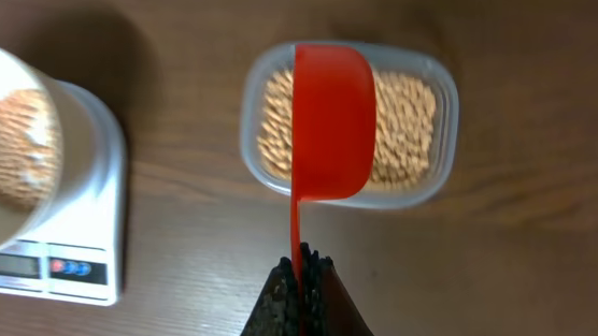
**Question:** camera to the spot at (443, 260) distance pls
Give it in cm.
**Answer:** 33.0

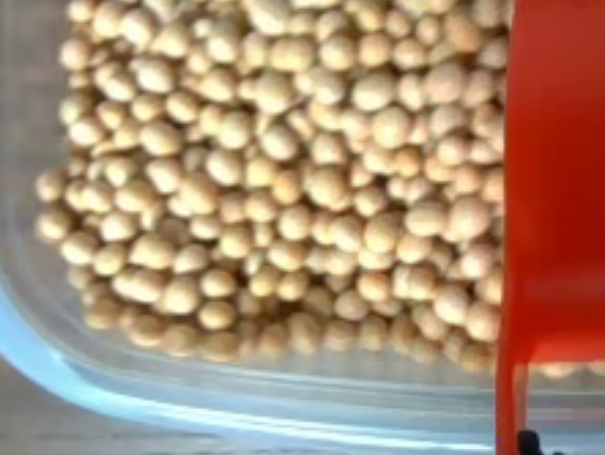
**Question:** camera to the spot at (453, 417) distance pls
Give it in cm.
**Answer:** 15.7

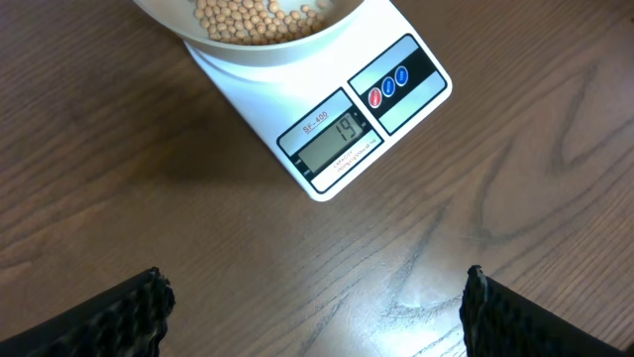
**Question:** camera to the spot at (384, 112) distance pls
Give it in cm.
**Answer:** 25.8

